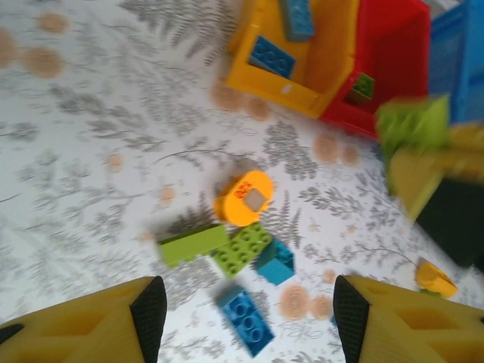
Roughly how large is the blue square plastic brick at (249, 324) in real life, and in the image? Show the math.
Actual size ~ 6.7 cm
Opposite edges: (228, 293), (264, 346)
Size in pixels = sqrt((264 - 228)**2 + (346 - 293)**2) = 64 px
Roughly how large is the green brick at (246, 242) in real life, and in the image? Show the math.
Actual size ~ 6.1 cm
Opposite edges: (221, 267), (262, 228)
Size in pixels = sqrt((262 - 221)**2 + (267 - 228)**2) = 57 px
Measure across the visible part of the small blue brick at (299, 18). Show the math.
Actual size ~ 3.5 cm
Opposite edges: (283, 22), (311, 16)
Size in pixels = sqrt((311 - 283)**2 + (22 - 16)**2) = 29 px
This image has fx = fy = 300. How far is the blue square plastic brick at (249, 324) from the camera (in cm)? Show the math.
Depth = focal length * actual size / size in pixels = 300 * 6.7 / 64 = 31.4 cm
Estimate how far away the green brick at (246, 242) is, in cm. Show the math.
Depth = focal length * actual size / size in pixels = 300 * 6.1 / 57 = 32.1 cm
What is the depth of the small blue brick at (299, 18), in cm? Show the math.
Depth = focal length * actual size / size in pixels = 300 * 3.5 / 29 = 36.2 cm
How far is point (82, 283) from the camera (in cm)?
25.7
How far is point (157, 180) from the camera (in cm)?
29.2
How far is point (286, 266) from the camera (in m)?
0.324
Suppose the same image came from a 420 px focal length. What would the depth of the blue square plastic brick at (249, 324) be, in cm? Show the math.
Depth = focal length * actual size / size in pixels = 420 * 6.7 / 64 = 44.0 cm
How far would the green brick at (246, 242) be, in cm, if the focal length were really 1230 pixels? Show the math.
Depth = focal length * actual size / size in pixels = 1230 * 6.1 / 57 = 131.6 cm
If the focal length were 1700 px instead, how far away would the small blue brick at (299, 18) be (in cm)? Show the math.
Depth = focal length * actual size / size in pixels = 1700 * 3.5 / 29 = 205.2 cm
